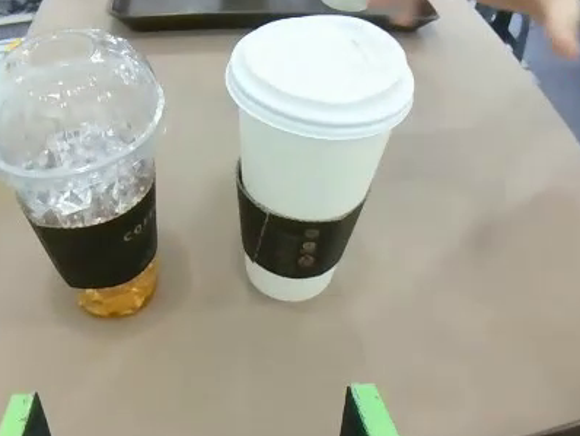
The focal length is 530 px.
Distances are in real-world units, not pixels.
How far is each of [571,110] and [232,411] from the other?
2.383m

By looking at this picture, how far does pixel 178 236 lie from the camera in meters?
0.369

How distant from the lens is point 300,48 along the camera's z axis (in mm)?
241

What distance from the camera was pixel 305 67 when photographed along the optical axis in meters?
0.231

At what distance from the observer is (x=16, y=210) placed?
14.58 inches

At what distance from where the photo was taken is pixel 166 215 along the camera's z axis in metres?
0.382

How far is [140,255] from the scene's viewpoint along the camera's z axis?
28.0cm

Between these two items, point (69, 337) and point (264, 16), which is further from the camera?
point (264, 16)

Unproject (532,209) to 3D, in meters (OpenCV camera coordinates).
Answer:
(0.212, -0.009, 0.428)

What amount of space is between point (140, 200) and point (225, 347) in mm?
115

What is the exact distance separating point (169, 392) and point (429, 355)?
6.50 inches

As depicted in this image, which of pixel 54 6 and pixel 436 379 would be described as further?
pixel 54 6

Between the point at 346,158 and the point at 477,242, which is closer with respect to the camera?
the point at 346,158

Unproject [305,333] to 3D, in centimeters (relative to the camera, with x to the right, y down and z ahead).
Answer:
(1.0, 7.3, 32.9)

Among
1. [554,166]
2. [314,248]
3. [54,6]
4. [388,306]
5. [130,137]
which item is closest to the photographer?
[130,137]

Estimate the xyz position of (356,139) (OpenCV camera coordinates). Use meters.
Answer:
(0.029, -0.034, 0.225)

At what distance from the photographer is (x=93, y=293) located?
291mm

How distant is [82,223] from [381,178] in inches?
10.31

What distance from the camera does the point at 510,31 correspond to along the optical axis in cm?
233.7

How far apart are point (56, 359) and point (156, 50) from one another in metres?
0.358

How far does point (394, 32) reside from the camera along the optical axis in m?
0.606

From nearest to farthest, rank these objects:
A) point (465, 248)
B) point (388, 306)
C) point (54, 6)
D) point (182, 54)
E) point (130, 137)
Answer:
point (130, 137) → point (388, 306) → point (465, 248) → point (182, 54) → point (54, 6)

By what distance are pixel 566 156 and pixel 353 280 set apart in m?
0.291
